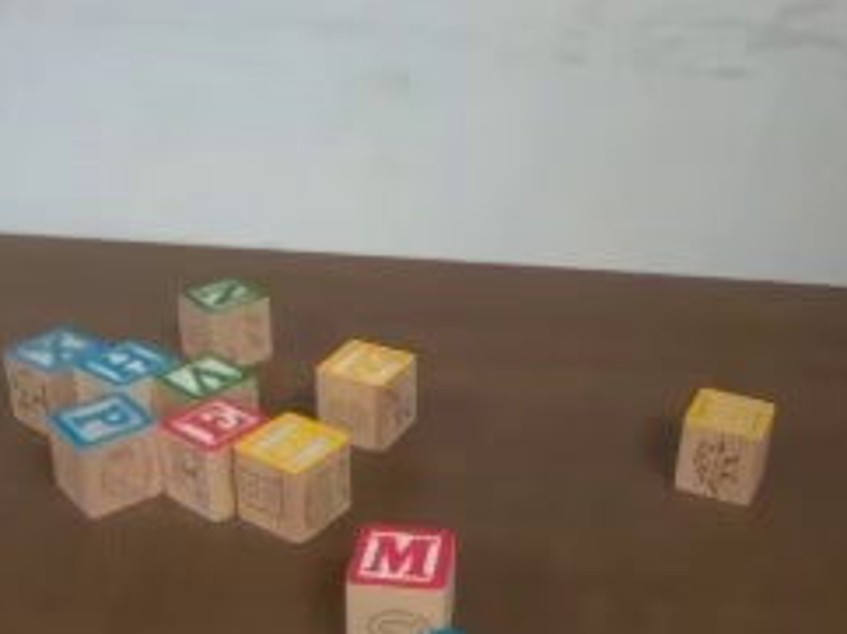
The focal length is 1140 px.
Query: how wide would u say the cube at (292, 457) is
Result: 39 mm
